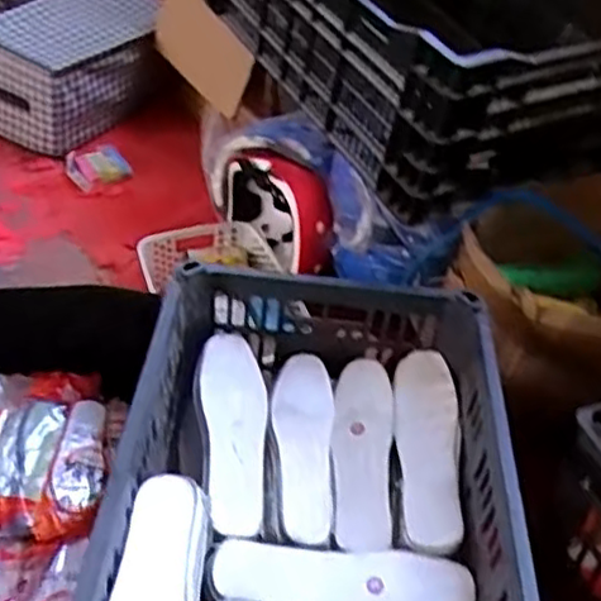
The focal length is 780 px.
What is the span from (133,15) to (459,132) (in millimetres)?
1057

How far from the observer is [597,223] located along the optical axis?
112.5cm

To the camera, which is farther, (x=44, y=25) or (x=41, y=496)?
(x=44, y=25)

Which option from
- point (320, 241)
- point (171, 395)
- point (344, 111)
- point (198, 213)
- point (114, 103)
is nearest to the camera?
point (171, 395)

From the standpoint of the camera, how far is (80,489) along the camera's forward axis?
3.060 ft

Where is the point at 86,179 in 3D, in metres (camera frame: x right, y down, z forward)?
(-0.409, -0.232, 1.482)

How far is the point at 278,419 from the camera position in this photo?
2.845 ft

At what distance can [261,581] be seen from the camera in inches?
28.90

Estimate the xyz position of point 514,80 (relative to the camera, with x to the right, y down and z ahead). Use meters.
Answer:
(0.233, -0.240, 0.846)

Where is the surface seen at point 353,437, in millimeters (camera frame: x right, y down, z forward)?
(58, 148, 868)

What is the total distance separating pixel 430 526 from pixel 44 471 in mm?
459

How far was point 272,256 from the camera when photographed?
1283 millimetres

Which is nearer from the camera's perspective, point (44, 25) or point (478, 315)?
point (478, 315)

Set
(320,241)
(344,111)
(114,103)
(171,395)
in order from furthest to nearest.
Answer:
(114,103)
(320,241)
(344,111)
(171,395)

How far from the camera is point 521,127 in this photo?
0.920 metres

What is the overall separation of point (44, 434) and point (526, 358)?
0.588m

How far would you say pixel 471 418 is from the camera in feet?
2.719

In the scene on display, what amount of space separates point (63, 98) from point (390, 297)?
82.8 centimetres

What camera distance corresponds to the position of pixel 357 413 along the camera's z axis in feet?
2.903

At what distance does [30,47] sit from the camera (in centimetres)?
154.2

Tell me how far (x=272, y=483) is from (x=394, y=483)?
12.6 cm

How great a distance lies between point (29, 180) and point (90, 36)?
0.352 meters

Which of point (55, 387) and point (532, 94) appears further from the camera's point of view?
point (55, 387)
